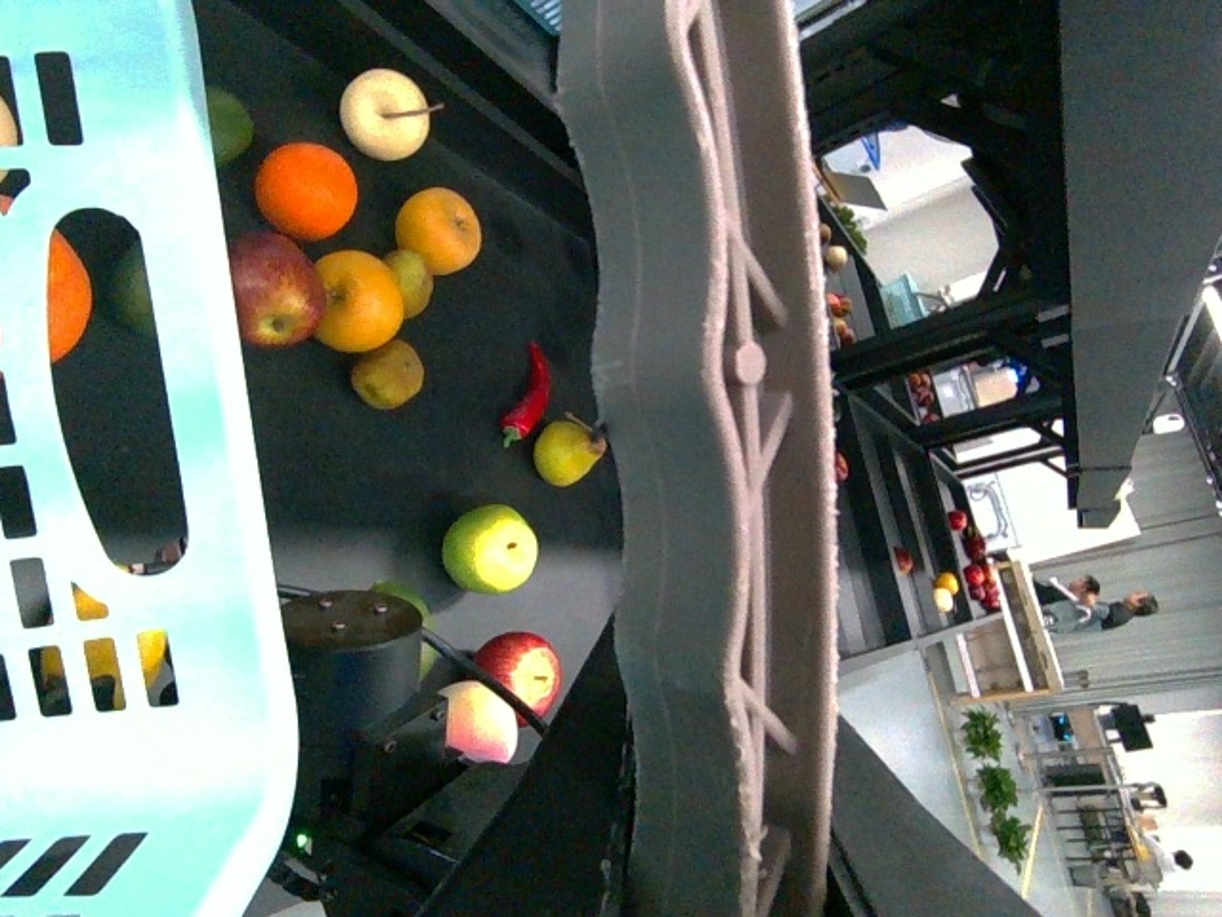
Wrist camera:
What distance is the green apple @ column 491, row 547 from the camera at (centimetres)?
59.7 centimetres

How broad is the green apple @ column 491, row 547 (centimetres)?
7.9 centimetres

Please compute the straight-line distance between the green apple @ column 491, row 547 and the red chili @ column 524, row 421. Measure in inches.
6.9 inches

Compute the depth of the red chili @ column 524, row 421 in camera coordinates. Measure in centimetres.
73.6 centimetres

